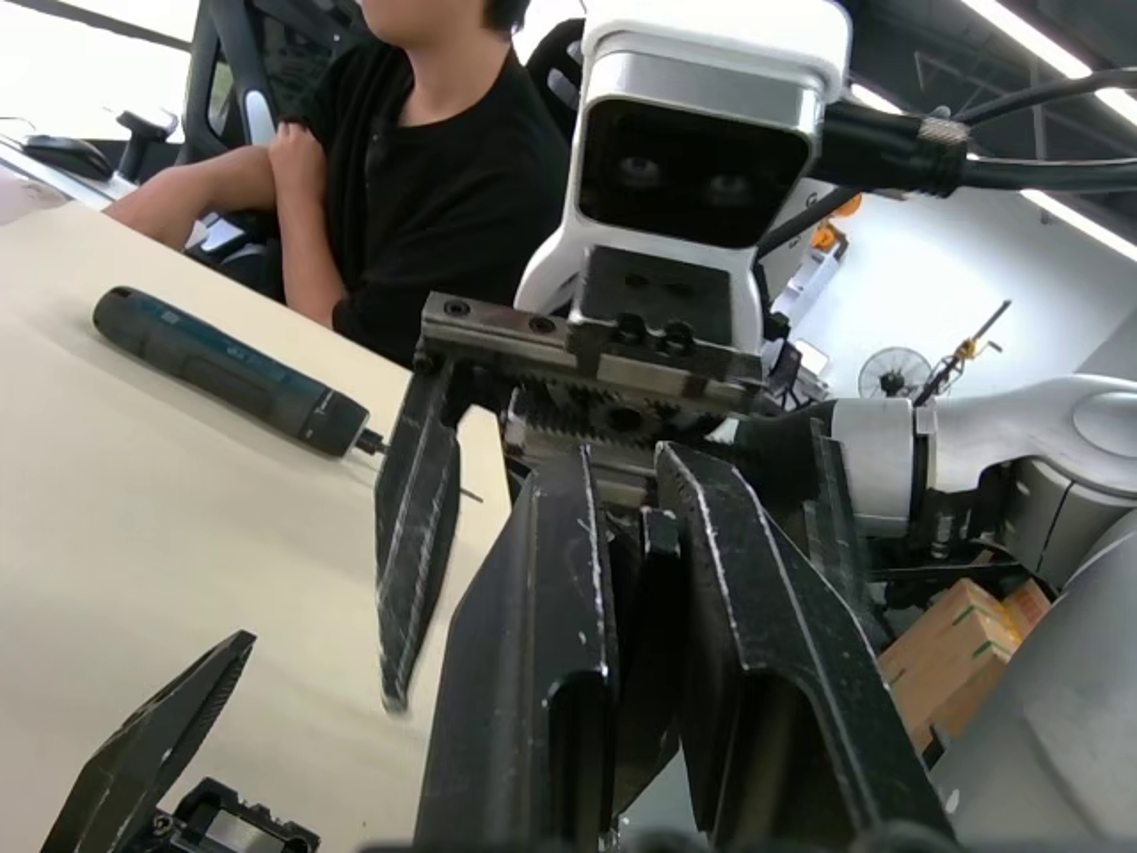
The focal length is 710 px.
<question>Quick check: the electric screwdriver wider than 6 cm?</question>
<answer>no</answer>
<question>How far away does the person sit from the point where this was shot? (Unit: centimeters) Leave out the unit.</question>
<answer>86.4</answer>
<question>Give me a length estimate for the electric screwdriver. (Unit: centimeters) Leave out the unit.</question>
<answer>17.6</answer>
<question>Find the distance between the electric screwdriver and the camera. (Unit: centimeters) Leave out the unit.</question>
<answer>44.2</answer>
